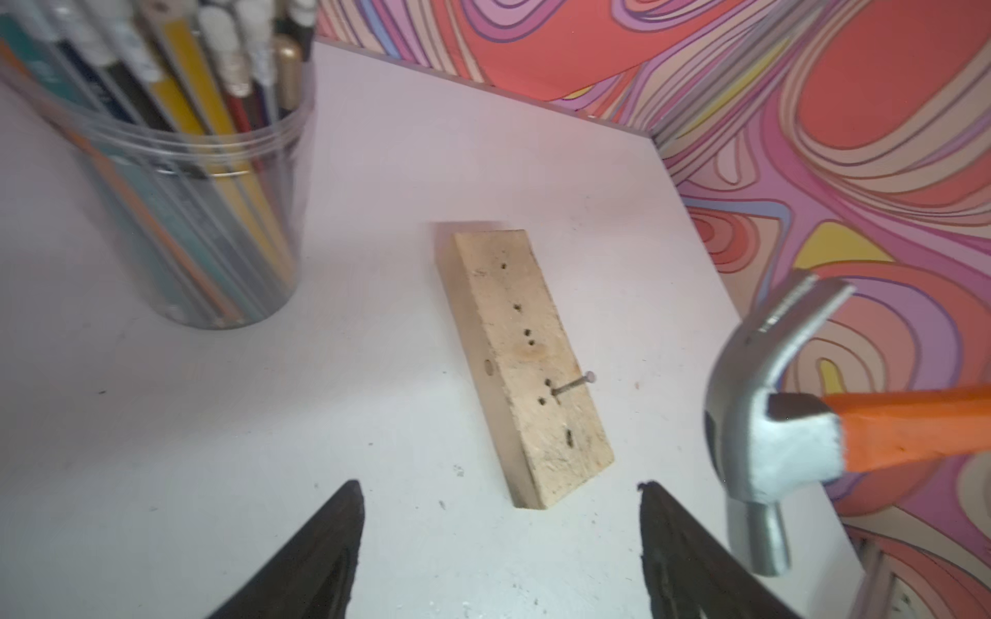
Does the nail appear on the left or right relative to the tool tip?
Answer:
right
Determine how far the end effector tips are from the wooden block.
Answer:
~176 millimetres
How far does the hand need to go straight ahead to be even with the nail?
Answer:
~162 millimetres
